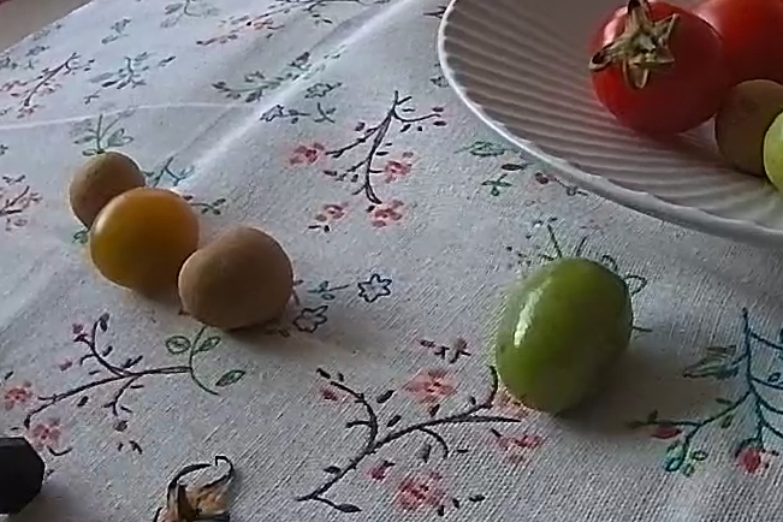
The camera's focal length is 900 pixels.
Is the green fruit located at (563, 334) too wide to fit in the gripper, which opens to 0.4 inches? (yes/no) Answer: yes
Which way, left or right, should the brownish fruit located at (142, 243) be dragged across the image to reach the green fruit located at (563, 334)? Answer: right
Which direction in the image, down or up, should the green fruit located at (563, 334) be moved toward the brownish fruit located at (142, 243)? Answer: up
